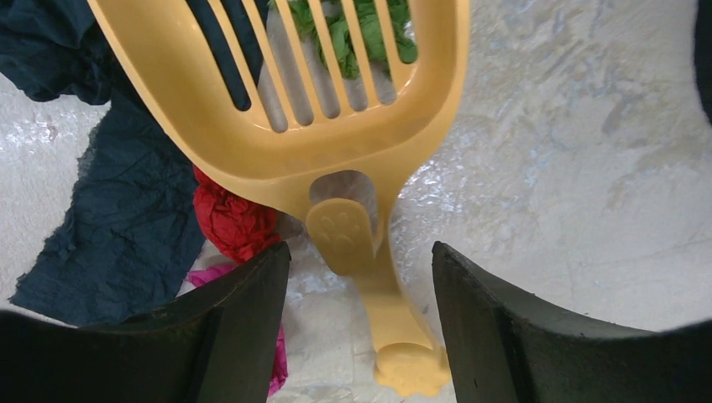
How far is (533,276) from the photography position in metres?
0.20

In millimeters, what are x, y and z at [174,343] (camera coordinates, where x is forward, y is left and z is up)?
(60, 31, -23)

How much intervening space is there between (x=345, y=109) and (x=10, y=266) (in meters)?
0.15

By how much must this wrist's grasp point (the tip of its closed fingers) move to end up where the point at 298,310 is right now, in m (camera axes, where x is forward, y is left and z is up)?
(0.031, 0.030, -0.025)

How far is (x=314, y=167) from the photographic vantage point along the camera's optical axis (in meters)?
0.12

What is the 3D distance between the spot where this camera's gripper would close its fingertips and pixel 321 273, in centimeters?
3.3

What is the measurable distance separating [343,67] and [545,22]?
3.73 inches

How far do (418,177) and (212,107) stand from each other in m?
0.09

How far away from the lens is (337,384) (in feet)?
0.66

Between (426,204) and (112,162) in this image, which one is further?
(426,204)

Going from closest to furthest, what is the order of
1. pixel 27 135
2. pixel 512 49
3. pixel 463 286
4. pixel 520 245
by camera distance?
pixel 463 286 < pixel 27 135 < pixel 512 49 < pixel 520 245

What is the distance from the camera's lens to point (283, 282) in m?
0.14

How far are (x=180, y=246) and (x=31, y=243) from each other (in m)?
0.06

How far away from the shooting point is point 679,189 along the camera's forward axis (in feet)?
0.68

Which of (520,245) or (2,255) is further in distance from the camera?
(520,245)

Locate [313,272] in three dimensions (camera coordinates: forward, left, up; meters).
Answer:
(0.174, 0.024, -0.031)

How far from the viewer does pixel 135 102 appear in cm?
12.9

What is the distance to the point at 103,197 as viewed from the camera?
0.14m

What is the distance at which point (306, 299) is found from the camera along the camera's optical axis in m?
0.18

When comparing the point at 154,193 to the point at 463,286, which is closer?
the point at 463,286

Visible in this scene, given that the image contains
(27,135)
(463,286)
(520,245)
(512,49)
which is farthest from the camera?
(520,245)

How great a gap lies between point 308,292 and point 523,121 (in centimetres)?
13.1

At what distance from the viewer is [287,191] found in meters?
0.13

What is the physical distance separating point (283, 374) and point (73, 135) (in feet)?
0.42

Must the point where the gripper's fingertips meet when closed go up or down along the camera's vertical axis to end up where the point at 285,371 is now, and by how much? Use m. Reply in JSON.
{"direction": "down", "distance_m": 0.048}

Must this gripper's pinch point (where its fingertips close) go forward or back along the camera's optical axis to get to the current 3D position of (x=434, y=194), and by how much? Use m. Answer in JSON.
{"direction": "forward", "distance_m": 0.026}

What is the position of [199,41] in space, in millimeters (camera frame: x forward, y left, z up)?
(127, 58, 58)
